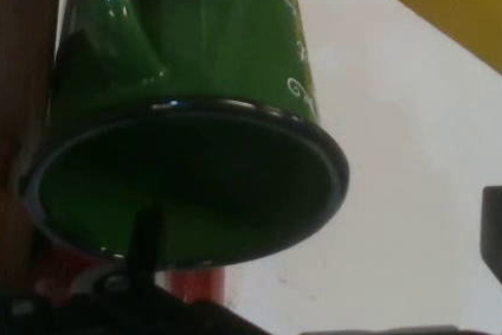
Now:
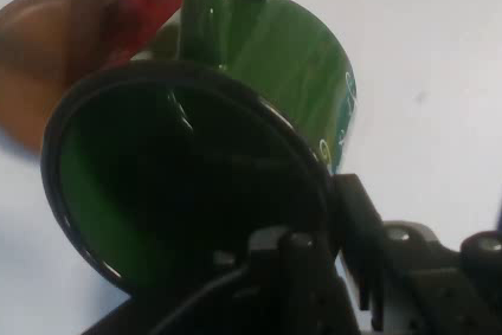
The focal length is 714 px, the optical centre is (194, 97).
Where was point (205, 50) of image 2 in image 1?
moved
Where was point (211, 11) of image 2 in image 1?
moved
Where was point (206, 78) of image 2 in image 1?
moved
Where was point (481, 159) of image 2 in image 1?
out of view
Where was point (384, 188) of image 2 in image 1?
out of view
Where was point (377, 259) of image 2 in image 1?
on the gripper
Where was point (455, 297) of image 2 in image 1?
on the gripper
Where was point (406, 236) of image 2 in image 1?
on the gripper
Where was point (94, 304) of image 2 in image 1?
out of view
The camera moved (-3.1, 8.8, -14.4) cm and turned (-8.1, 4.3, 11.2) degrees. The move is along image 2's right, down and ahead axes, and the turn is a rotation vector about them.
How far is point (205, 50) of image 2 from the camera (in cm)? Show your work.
In image 1: it moved, so can't triangulate
Depth ≈ 17.4 cm
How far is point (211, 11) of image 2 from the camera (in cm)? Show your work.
In image 1: it moved, so can't triangulate
Depth ≈ 17.2 cm
